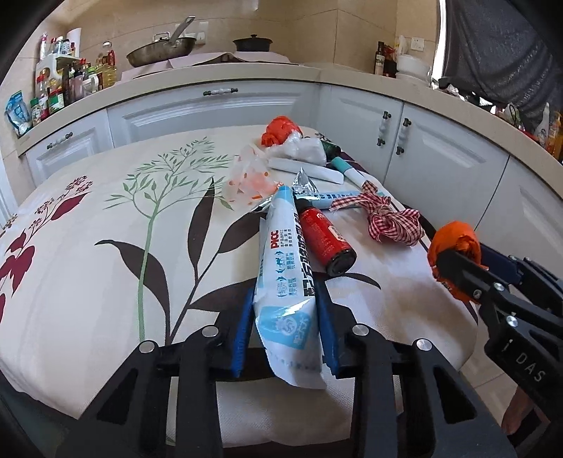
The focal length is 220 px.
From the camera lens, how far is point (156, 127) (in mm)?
543

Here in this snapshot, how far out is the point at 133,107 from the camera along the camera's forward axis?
0.46m

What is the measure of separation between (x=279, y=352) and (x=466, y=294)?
0.339 ft

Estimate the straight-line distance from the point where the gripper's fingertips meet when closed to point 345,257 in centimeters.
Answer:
4.4

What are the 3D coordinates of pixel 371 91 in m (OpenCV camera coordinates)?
(0.277, -0.460, 0.534)

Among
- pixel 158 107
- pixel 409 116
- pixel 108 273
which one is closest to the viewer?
pixel 108 273

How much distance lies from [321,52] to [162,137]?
2.843 feet

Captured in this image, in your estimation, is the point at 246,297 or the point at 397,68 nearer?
the point at 246,297

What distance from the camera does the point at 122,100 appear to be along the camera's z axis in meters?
0.42

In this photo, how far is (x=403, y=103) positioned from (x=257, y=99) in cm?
48.9

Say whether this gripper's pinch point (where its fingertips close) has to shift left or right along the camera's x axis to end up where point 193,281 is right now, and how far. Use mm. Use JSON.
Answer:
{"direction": "left", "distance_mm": 61}

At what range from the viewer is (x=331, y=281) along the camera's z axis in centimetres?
14.0

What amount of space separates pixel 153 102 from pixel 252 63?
345 mm

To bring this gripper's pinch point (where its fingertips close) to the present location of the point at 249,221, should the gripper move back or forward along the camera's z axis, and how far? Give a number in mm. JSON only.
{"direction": "forward", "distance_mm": 52}

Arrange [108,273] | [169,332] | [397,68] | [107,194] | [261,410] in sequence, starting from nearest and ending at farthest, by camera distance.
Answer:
[261,410] → [169,332] → [108,273] → [107,194] → [397,68]

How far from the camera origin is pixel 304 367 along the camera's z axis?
87mm

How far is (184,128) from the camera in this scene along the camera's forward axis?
23.55 inches

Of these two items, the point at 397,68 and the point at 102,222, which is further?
the point at 397,68

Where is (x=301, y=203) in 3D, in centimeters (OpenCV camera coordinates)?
(1.3, -2.7, 17.4)

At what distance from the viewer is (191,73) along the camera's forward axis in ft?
1.56

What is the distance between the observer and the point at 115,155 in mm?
333

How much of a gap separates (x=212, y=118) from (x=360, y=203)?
25.71 inches

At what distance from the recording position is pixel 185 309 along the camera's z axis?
116 mm

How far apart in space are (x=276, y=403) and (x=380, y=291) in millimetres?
98

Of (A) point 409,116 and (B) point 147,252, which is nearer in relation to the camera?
(B) point 147,252

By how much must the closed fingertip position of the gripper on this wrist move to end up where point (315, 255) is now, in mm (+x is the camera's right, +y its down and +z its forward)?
(22, -22, 19)

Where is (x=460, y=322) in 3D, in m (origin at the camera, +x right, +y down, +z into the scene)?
(0.131, 0.064, 0.111)
